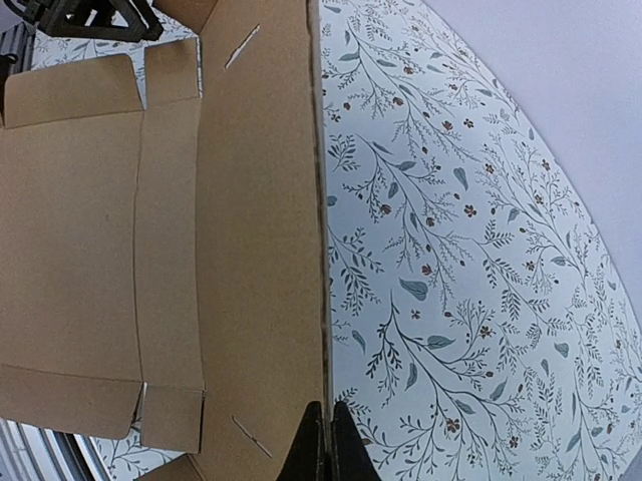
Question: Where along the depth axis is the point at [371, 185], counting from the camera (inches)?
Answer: It's about 14.6 inches away.

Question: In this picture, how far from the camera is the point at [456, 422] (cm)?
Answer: 29.7 centimetres, roughly.

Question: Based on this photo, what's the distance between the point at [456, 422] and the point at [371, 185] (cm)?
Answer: roughly 26.9 centimetres

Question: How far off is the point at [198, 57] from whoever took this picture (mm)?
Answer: Somewhere near 263 millimetres.

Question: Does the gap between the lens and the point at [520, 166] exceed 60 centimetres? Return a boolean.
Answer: false

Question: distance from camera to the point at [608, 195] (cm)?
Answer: Close to 38.8 centimetres.

